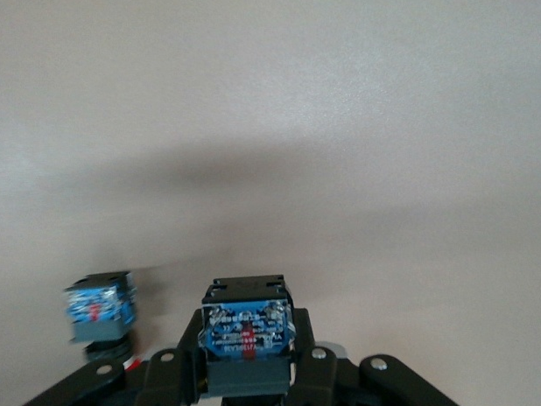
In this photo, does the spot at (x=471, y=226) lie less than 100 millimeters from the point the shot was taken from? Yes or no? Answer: no
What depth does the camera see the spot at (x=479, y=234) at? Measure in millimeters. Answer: It's 244 millimeters away.
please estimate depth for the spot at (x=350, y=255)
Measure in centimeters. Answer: Estimated at 24.8 centimeters.
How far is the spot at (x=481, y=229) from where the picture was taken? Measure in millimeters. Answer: Roughly 243 millimeters.
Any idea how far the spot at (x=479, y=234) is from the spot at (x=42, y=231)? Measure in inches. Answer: Straight line: 12.5 inches.
